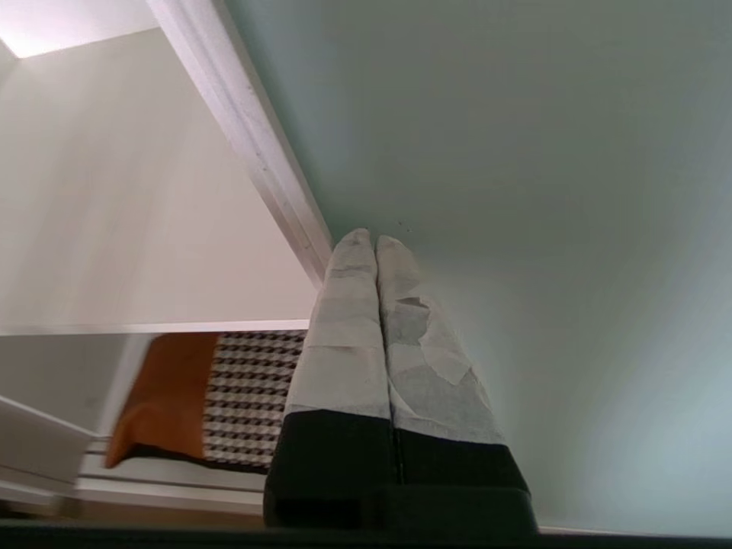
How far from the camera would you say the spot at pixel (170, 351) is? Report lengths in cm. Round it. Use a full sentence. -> Relative to the camera, the spot at pixel (170, 351) sits at a depth of 78 cm.
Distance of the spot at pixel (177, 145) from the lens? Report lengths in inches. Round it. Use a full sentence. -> The spot at pixel (177, 145) has a depth from the camera of 20 in.
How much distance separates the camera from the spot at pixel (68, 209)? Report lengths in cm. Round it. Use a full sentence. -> The range from the camera to the spot at pixel (68, 209) is 50 cm.
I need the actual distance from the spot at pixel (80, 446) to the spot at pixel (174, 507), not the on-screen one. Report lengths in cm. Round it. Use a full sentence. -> The segment joining the spot at pixel (80, 446) and the spot at pixel (174, 507) has a length of 21 cm.
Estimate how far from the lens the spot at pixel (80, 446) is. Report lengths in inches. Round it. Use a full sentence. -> In this image, the depth of the spot at pixel (80, 446) is roughly 33 in.
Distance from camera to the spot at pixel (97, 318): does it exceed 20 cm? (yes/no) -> yes
